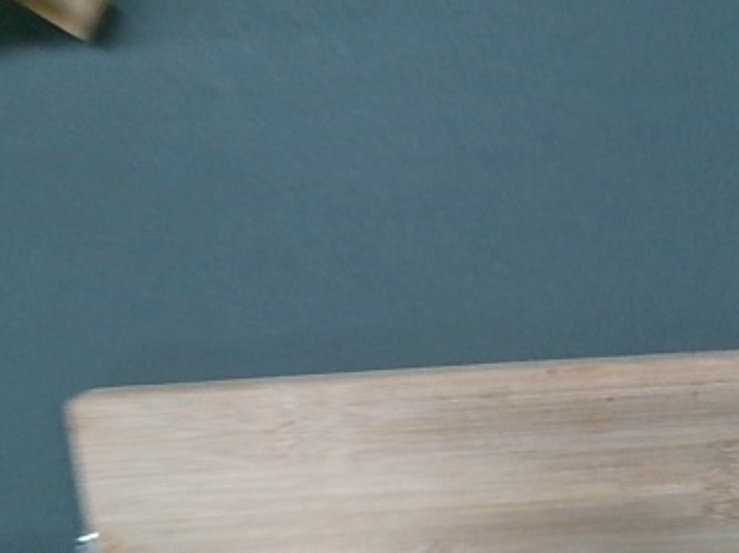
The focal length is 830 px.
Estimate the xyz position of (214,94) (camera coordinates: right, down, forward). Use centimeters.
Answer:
(-6.1, -7.3, 35.2)

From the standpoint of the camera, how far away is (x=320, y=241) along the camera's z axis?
0.35 m

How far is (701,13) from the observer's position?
0.32 meters

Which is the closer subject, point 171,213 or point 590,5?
point 590,5

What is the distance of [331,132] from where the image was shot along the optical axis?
34.7cm

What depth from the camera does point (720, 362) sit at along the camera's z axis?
32.3 centimetres

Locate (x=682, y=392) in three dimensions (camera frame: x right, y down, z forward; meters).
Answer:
(0.129, 0.048, 0.326)

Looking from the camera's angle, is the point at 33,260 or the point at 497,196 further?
the point at 33,260

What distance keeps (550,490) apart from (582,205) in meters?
0.12

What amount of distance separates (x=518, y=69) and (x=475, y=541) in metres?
0.20

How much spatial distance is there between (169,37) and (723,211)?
23.5cm

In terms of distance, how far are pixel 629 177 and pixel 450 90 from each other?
81 millimetres

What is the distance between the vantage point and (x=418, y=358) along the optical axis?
35.2 cm

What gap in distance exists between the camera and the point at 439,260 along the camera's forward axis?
1.137 feet

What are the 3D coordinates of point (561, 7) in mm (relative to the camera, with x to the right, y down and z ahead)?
(77, -106, 331)

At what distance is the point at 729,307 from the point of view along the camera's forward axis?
1.092 ft

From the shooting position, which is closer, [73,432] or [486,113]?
[486,113]

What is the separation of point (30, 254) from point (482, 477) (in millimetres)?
212

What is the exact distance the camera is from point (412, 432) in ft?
1.12

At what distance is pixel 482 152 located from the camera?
1.116 ft

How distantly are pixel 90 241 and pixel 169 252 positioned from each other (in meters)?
0.03
